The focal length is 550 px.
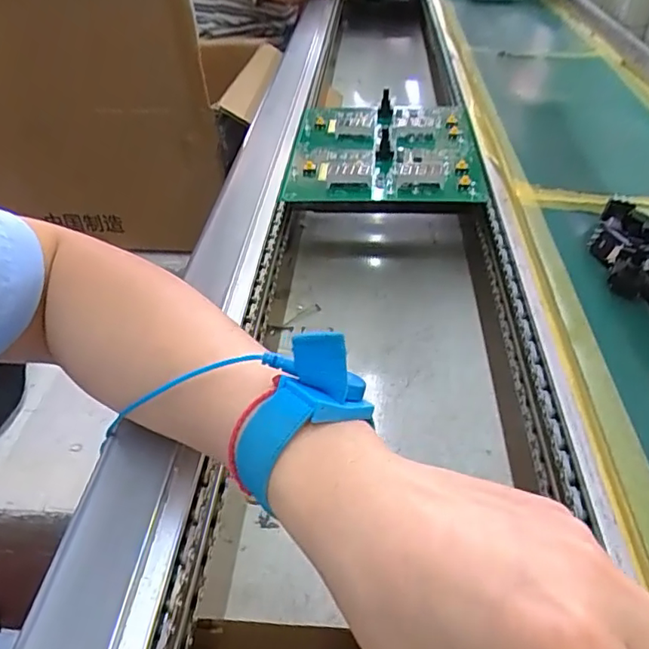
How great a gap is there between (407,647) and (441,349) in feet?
1.08

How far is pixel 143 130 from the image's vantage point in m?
0.68

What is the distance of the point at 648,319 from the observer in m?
0.32

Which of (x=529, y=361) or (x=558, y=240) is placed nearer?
(x=529, y=361)

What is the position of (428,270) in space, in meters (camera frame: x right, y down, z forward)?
(0.105, -0.055, 0.559)

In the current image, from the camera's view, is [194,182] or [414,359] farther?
[194,182]

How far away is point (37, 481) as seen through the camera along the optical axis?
1.742 ft

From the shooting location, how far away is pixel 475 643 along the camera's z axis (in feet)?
0.45

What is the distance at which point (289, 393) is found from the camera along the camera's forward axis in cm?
19.4

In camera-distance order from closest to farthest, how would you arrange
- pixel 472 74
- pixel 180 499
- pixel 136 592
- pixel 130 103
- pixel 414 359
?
pixel 136 592 → pixel 180 499 → pixel 414 359 → pixel 472 74 → pixel 130 103

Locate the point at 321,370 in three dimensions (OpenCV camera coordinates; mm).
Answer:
(-1, 17, 197)

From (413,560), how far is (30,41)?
2.342 feet

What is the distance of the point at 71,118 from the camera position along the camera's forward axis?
0.68 meters

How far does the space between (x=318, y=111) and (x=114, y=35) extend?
0.793 ft

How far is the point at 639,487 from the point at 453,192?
0.29 m

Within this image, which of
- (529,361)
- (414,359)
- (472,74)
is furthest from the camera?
(472,74)

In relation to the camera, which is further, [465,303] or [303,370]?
[465,303]

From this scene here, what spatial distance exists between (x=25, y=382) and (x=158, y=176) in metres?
0.30

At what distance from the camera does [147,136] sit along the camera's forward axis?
0.69 metres

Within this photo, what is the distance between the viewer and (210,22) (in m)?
1.17

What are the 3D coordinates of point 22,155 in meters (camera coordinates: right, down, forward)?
(-0.385, -0.216, 0.701)

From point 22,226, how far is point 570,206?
0.35 meters

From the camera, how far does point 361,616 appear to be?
0.525ft
